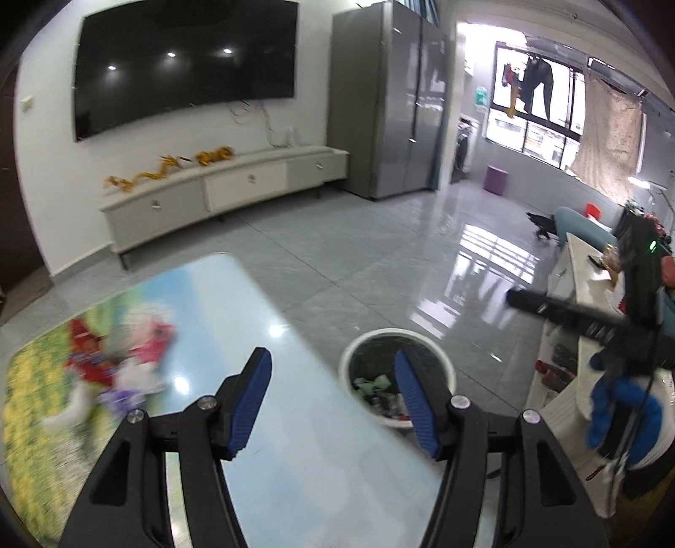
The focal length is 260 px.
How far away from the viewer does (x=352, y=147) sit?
1.89 meters

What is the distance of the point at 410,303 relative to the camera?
1072 mm

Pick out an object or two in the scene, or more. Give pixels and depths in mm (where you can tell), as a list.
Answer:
- picture-printed table (236, 321): 332 mm
- tiled floor (380, 253): 1380 mm
- wall TV (186, 63)
- white trash bin (373, 362): 626 mm
- low white TV cabinet (228, 186): 1429 mm
- grey tall cabinet (388, 101): 1506 mm

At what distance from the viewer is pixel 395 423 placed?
410 millimetres

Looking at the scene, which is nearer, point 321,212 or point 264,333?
point 264,333

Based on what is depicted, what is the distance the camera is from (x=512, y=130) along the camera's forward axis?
2.52 m

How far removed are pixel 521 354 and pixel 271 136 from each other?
208.4 centimetres

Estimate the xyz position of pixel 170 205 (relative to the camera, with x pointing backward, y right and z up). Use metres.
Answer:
(-1.208, -0.926, 0.447)

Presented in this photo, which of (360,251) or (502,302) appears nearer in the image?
(502,302)

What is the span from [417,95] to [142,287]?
2255 mm

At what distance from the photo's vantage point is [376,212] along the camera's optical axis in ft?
6.08

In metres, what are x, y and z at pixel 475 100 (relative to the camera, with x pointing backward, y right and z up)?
(-2.530, 1.973, 2.560)

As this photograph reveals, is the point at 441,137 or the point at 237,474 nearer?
the point at 237,474

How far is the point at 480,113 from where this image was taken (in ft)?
8.68

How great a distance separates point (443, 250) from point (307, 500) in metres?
1.52

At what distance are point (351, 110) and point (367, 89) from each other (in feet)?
0.80

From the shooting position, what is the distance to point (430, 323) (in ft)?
3.23

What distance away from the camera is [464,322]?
99.2 cm
